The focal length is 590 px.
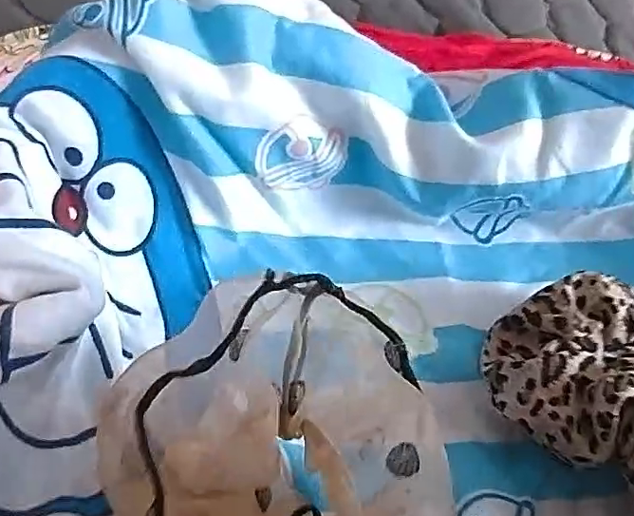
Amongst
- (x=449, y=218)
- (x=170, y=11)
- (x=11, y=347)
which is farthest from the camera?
(x=449, y=218)

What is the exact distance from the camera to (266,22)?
0.19 metres

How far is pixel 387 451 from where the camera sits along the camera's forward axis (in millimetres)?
120

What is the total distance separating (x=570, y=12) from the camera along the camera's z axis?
45.5 cm

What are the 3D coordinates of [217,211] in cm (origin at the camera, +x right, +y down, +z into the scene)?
(-3.6, -1.7, 21.3)

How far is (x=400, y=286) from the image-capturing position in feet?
0.71

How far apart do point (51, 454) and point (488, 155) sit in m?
0.18

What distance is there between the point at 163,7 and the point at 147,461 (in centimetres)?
14.2

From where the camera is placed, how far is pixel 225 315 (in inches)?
5.11

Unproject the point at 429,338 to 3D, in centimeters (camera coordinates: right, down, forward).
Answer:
(3.9, 2.7, 20.1)

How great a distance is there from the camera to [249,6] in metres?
0.19

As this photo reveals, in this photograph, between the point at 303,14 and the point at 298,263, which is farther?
the point at 298,263

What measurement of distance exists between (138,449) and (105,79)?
12.3 cm

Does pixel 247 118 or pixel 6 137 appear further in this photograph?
pixel 247 118

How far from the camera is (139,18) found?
17.4cm

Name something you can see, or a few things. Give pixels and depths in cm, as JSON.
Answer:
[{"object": "blue-and-white striped cartoon cloth", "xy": [379, 177], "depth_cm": 21.8}, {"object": "leopard scrunchie", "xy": [587, 376], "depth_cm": 16.3}]

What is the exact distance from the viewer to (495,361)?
0.594 ft

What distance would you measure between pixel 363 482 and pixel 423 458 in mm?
14
